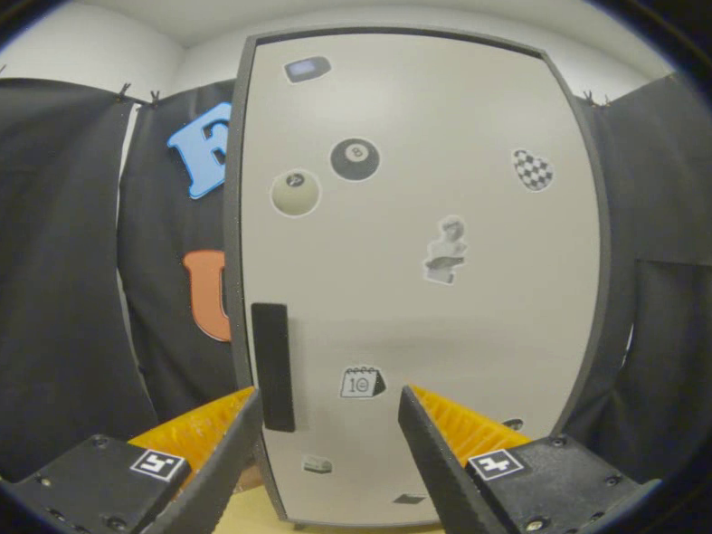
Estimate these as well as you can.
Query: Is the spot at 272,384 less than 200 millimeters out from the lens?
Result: no
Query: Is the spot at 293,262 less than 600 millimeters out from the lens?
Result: yes
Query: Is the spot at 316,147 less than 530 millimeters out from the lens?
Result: yes
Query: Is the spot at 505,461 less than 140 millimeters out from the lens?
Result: yes
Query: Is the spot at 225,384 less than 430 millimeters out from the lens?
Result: no
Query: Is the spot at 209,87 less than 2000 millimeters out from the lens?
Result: yes
